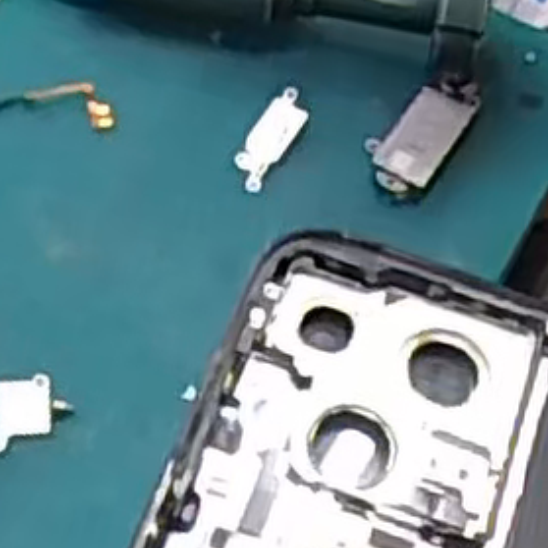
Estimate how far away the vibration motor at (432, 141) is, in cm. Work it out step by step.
Opposite edges: (471, 84), (390, 195)
Real size ~ 2.4 cm
Apparent size = sqrt((471 - 390)**2 + (195 - 84)**2) = 137 px
Focal length ~ 1360 px
Depth = focal length * real size / apparent size = 1360 * 2.4 / 137 = 23.8 cm
